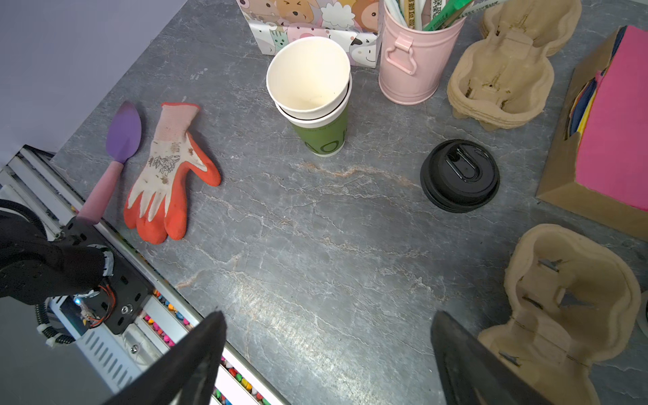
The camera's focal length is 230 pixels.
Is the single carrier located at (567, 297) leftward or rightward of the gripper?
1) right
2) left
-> 1
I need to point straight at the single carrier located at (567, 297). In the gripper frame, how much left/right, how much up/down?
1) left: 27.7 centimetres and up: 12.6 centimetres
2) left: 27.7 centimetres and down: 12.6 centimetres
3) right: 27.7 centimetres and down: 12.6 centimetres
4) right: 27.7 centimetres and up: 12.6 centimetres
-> 3
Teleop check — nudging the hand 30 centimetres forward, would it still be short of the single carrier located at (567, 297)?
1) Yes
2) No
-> 2
